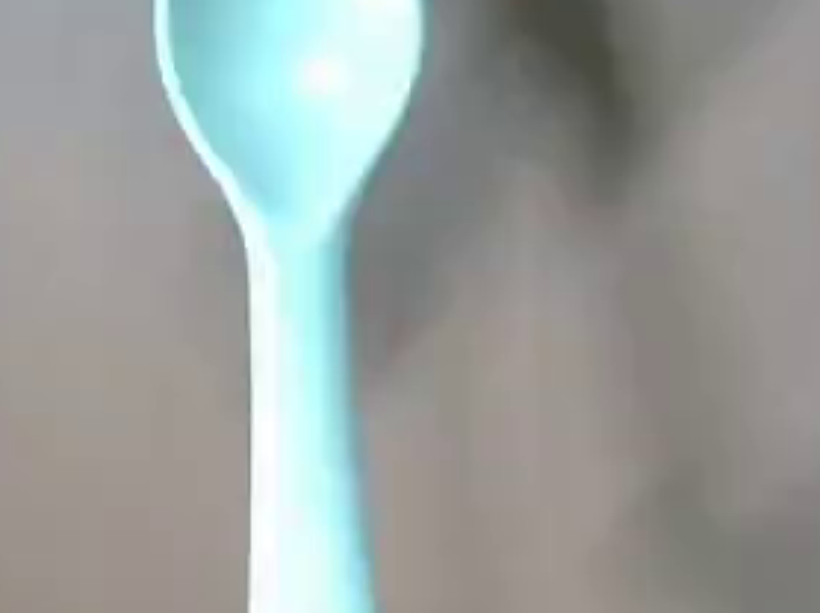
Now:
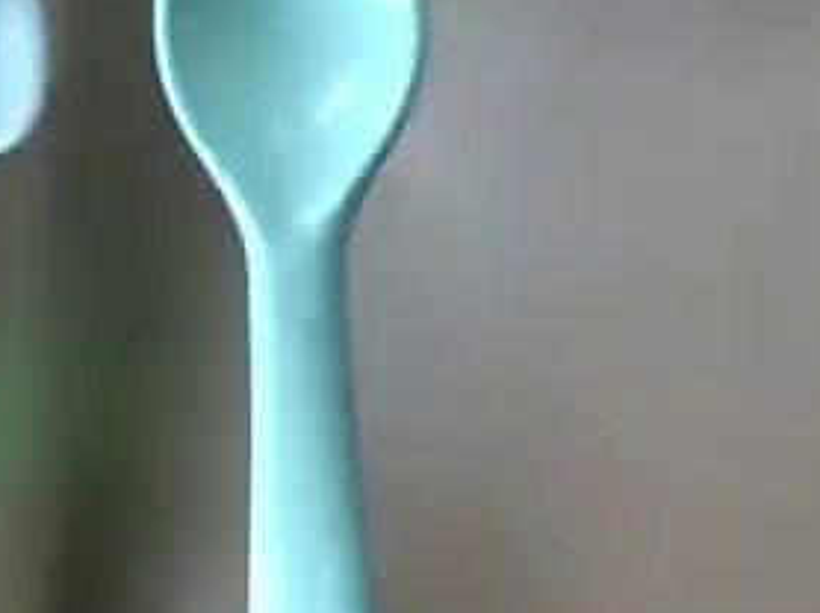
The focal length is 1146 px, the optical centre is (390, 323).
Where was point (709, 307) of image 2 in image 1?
[57, 192]
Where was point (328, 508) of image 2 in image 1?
moved
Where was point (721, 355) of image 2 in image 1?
[75, 282]
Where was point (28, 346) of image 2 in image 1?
out of view
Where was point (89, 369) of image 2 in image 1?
out of view
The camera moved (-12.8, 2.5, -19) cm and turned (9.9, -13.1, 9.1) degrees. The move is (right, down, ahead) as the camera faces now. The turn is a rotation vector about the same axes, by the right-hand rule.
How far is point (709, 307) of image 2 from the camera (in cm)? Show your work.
Match in image 1: (57, 192)
Lens distortion: small
With the camera's turn undone = (57, 192) rotated by (-9.9, 13.1, -9.1) degrees = (327, 424)
Disparity in x = 327 - 709 = -382 px
Pixels from centre = 327 - 390 = -63 px
Depth = (focal length * move right - pixels from centre * move ahead) / disparity = (1146 * (-12.8) - (-63) * (-19)) / (-382) = (-14668.8 - 1197) / (-382) = -15865.8 / (-382) = 41.5 cm
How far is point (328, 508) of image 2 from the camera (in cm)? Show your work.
Match in image 1: it moved, so can't triangulate
Depth by eye ~ 13.9 cm
